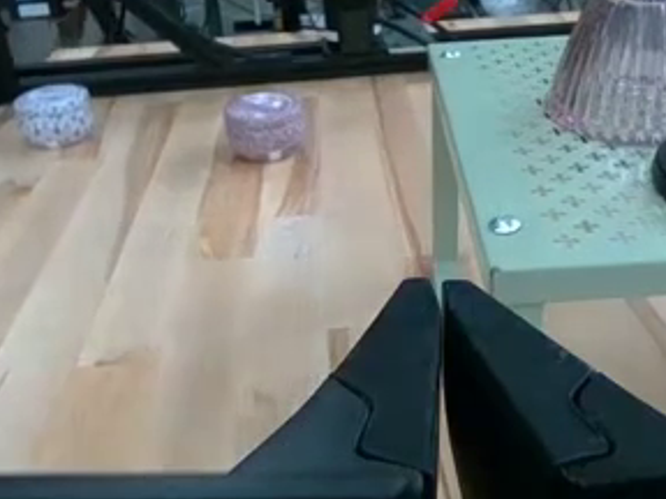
What's the range from the camera to the spot at column 213, row 393?
=> 37 cm
How far does the spot at column 45, row 373 lie from the point of view of this shot?
=> 39 cm
Give the 3D distance separating the spot at column 607, row 65 and the spot at column 5, row 144.
=> 56 cm
